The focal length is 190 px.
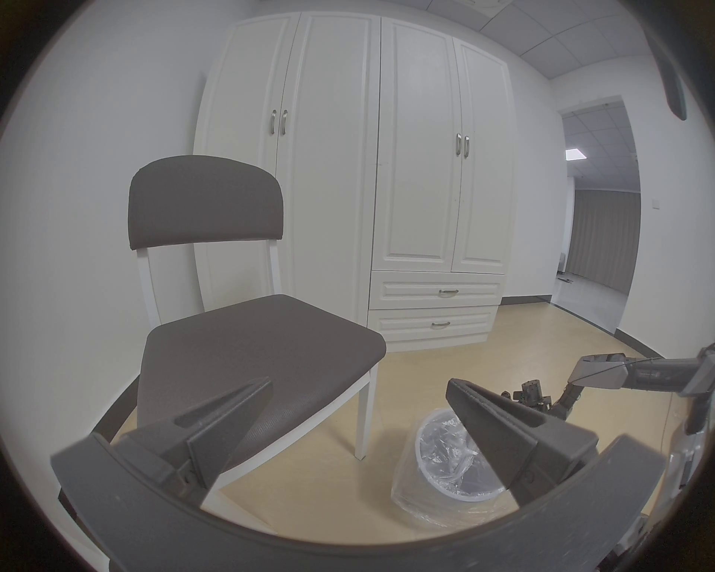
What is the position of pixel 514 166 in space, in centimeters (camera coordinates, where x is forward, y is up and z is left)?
(74.1, 64.3, -84.0)

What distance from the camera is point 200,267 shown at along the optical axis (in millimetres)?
714

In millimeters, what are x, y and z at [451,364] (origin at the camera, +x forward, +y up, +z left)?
(886, -397, -479)

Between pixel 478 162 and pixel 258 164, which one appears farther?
pixel 478 162

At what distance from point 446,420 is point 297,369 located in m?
0.37

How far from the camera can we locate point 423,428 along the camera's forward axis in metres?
0.34

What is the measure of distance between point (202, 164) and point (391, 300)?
0.83 m

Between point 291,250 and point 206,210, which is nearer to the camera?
point 206,210

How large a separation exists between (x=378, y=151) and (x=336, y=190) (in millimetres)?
237

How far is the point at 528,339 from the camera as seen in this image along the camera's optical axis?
105.5 cm

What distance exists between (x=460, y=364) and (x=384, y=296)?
542 millimetres

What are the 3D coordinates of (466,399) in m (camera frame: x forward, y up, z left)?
(0.073, -0.052, -0.050)

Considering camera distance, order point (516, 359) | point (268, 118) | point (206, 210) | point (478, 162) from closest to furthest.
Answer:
point (206, 210)
point (268, 118)
point (478, 162)
point (516, 359)

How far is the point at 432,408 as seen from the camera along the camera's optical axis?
640mm

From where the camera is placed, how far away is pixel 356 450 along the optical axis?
44.4 centimetres

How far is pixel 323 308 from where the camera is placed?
85.7cm

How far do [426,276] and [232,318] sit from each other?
2.553ft

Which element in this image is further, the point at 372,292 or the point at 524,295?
the point at 524,295

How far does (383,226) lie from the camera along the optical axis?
0.78 m

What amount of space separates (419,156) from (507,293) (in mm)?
1686

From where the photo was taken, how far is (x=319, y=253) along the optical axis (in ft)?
2.56

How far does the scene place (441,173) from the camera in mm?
731

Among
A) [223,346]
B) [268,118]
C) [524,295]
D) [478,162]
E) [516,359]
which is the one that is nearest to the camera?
[223,346]
